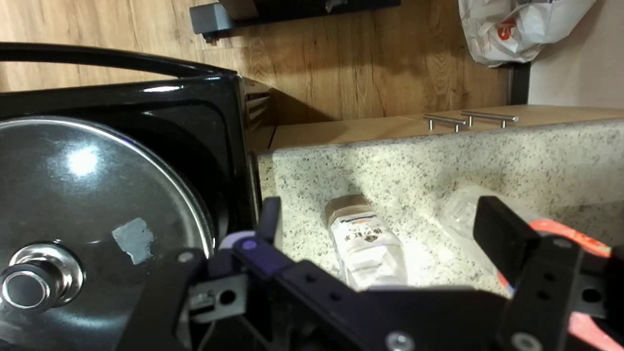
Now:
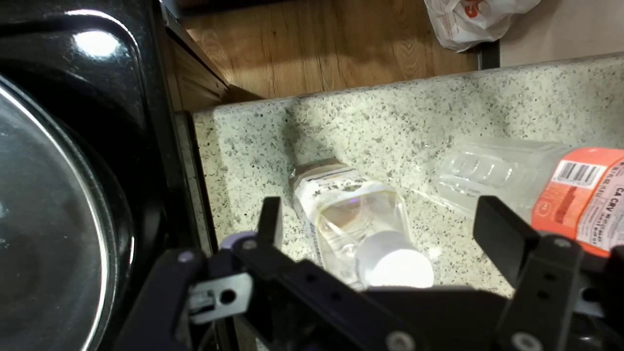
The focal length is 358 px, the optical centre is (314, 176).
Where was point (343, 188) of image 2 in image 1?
[365, 237]
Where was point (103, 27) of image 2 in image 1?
[205, 104]
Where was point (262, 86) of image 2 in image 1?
[300, 90]
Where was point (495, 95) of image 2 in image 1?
[495, 152]
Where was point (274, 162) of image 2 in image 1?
[315, 194]
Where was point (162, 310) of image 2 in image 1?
on the gripper
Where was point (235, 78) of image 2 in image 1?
[276, 82]
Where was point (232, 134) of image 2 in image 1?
[285, 172]
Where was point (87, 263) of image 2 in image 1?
hidden
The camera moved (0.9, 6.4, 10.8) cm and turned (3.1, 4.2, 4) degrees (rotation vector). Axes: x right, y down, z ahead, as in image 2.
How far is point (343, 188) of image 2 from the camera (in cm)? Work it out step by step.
In image 1: (365, 237)
Lens distortion: small
Without the rotation = (365, 237) rotated by (-3.1, -4.2, -4) degrees = (344, 254)
Parallax in y = 254 - 188 = 66 px
Pixels from centre = 254 - 176 = 78 px
Depth = (focal length * move down - pixels from centre * move ahead) / parallax = (358 * 6.4 - 78 * 10.8) / 66 = (2291.2 - 842.4) / 66 = 1448.8 / 66 = 22.0 cm
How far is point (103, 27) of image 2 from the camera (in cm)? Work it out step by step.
In image 1: (205, 104)
Lens distortion: small
Without the rotation = (205, 104) rotated by (-3.1, -4.2, -4) degrees = (173, 131)
Parallax in y = 131 - 27 = 104 px
Pixels from centre = 131 - 176 = -45 px
Depth = (focal length * move down - pixels from centre * move ahead) / parallax = (358 * 6.4 - (-45) * 10.8) / 104 = (2291.2 - (-486)) / 104 = 2777.2 / 104 = 26.7 cm
